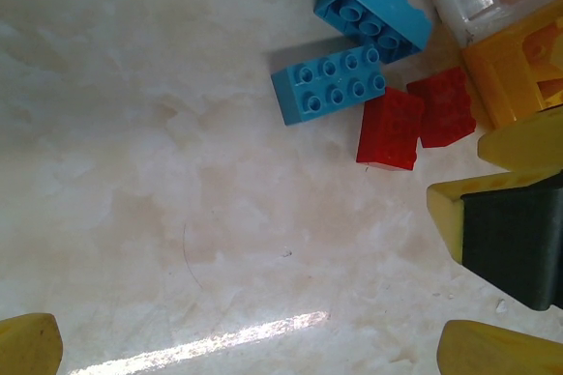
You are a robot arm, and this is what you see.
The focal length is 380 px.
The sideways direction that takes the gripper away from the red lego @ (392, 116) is left.
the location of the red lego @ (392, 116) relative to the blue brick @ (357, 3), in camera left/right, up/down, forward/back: 2.9 cm right, 5.9 cm down and 2.4 cm forward
